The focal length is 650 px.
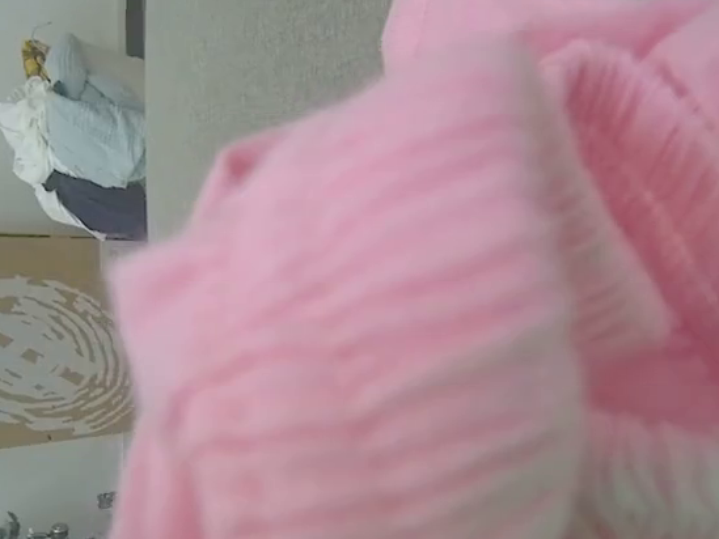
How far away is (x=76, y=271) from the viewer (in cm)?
136.4

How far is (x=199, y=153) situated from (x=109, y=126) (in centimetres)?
112.7

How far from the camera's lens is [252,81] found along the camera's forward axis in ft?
0.953

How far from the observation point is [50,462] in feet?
4.473

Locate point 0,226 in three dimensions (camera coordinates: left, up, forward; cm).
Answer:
(79.4, 9.2, 143.4)

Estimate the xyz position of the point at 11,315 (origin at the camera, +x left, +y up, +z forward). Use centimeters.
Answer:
(70.6, -9.5, 129.8)

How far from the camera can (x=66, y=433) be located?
1.344 meters

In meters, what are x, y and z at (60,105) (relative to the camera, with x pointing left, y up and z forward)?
(0.611, 0.333, 1.349)

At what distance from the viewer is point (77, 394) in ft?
4.452

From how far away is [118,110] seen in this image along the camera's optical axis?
138.7 centimetres

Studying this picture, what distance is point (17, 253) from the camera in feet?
4.289

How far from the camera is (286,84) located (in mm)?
262

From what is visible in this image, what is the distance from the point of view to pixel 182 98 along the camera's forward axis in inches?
14.52
